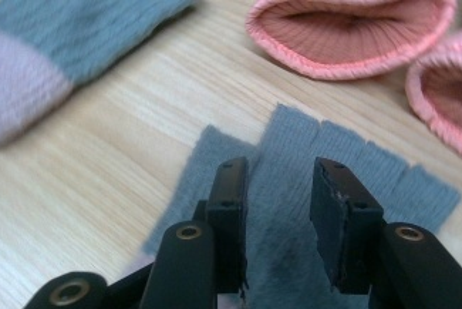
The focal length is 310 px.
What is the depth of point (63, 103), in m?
0.170
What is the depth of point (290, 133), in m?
0.155
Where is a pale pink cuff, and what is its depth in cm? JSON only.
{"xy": [7, 84], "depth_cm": 15.2}
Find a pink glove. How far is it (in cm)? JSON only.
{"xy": [341, 39], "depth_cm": 16.7}
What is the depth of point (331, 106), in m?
0.174
